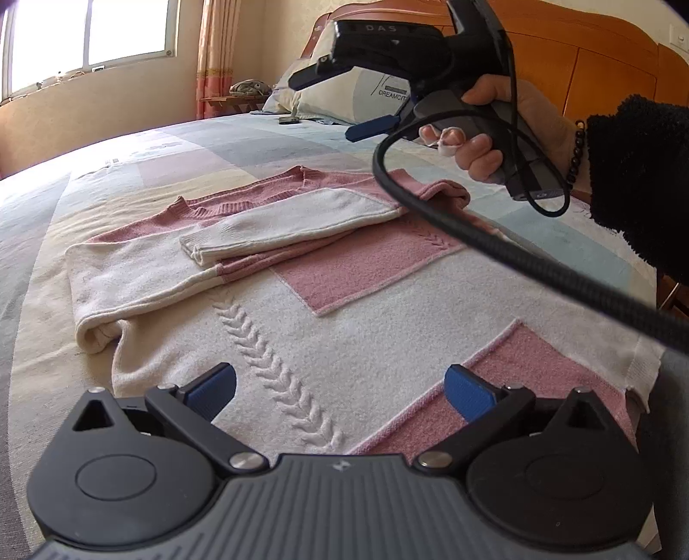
**Along the viewing direction, how far away is the spot at pixel (268, 116) in cm? Roughly is fine. Write numbers in words.**
one hundred twenty-seven centimetres

**Let me know the depth of the spot at pixel (394, 271). (Unit: cm) Roughly is fine. Write numbers in words.**
twenty-nine centimetres

**Quick sanity check: the spot at pixel (553, 153) more than 8 centimetres out from the camera? Reply YES or NO.**
YES

**The spot at pixel (178, 162) to the spot at pixel (268, 116), how far in cm? Roughly is fine. Write numbers in words.**
eighty-eight centimetres

**How far off is the spot at pixel (553, 153) from the spot at pixel (394, 271) in cm? Roughly is fine. Write numbers in words.**
seventeen centimetres

**What's the depth to the spot at pixel (178, 162) in cm? Roughly is fine. Write numbers in words.**
fifty-six centimetres

**Which lies at a shorter distance from the camera: the spot at pixel (492, 46) or the spot at pixel (192, 104)?**
the spot at pixel (492, 46)

**How far is the spot at pixel (529, 310) from me, looking through this camera in cm? Roughly is fine. Write numbers in words.**
twenty-six centimetres

